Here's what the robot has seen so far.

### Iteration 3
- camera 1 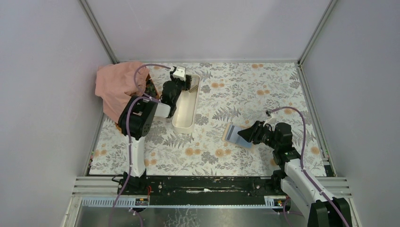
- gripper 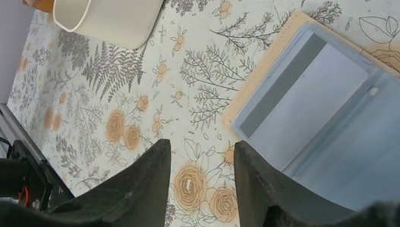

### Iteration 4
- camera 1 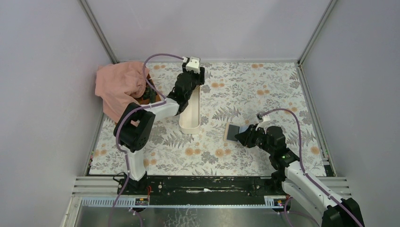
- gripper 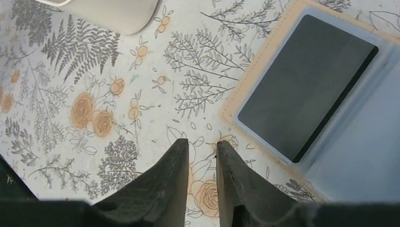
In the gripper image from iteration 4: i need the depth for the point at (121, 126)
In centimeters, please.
31.3
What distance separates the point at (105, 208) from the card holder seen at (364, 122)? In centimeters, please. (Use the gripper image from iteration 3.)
15.9
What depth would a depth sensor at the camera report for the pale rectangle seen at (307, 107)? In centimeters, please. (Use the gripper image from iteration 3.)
21.2
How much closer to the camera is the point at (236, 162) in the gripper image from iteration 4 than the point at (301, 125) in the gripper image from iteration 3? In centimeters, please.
10.1
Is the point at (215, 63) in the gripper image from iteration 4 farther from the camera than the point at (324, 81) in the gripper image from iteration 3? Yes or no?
yes
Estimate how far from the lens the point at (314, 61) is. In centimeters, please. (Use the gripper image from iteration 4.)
20.9
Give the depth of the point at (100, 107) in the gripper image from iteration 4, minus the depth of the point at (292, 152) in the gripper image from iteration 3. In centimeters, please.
12.2
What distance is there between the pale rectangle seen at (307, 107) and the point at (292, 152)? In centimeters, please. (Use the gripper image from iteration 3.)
3.1
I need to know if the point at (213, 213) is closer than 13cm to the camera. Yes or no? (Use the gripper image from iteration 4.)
no
